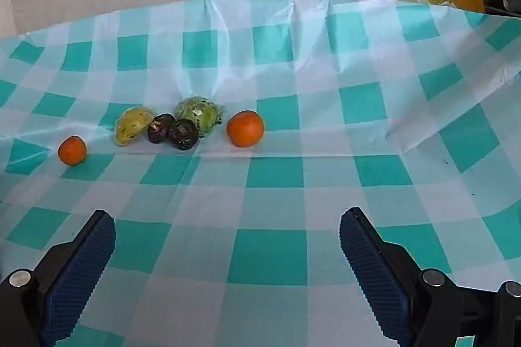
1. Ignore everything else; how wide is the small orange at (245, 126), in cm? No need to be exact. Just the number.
4
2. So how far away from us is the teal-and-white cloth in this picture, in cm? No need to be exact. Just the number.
24
